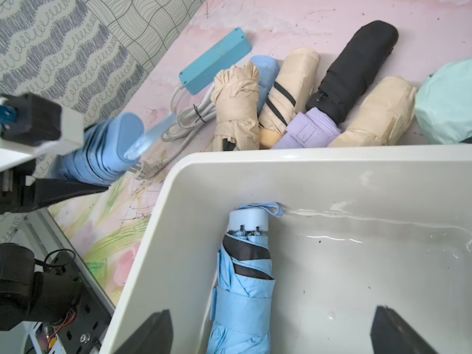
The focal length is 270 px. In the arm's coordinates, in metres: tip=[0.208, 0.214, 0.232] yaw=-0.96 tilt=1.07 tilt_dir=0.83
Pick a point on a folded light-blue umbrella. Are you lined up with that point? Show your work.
Folded light-blue umbrella: pixel (241, 311)
Spot straight below the gripper: (350, 345)
Error right in the picture ~ -0.093 m
Error up in the picture ~ 0.025 m
Picture right, in the arm's axes = (cos(yaw), sin(yaw)) = (cos(-0.96), sin(-0.96)) = (0.574, -0.819)
Picture up, in the arm's axes = (-sin(yaw), cos(yaw)) = (0.819, 0.574)
Move = error right * picture right + error up * picture up = -0.093 * (0.574, -0.819) + 0.025 * (0.819, 0.574) = (-0.033, 0.091) m
Goal = tip + move = (0.208, 0.214) + (-0.033, 0.091) = (0.175, 0.305) m
Distance to move = sqrt((-0.033)**2 + 0.091**2) = 0.097 m
Lined up (within 0.02 m)? 0.097 >= 0.02, so no
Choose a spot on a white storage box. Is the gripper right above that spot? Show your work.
White storage box: pixel (344, 152)
Spot straight below the gripper: (350, 345)
Error right in the picture ~ 0.032 m (measured parallel to the ground, though from here the point appears left of the landing spot)
Error up in the picture ~ 0.112 m
Picture right, in the arm's axes = (cos(yaw), sin(yaw)) = (cos(-0.96), sin(-0.96)) = (0.574, -0.819)
Picture up, in the arm's axes = (-sin(yaw), cos(yaw)) = (0.819, 0.574)
Move = error right * picture right + error up * picture up = 0.032 * (0.574, -0.819) + 0.112 * (0.819, 0.574) = (0.110, 0.038) m
Goal = tip + move = (0.208, 0.214) + (0.110, 0.038) = (0.318, 0.252) m
Distance to move = sqrt(0.110**2 + 0.038**2) = 0.116 m
Lined up (within 0.02 m)? 0.116 >= 0.02, so no
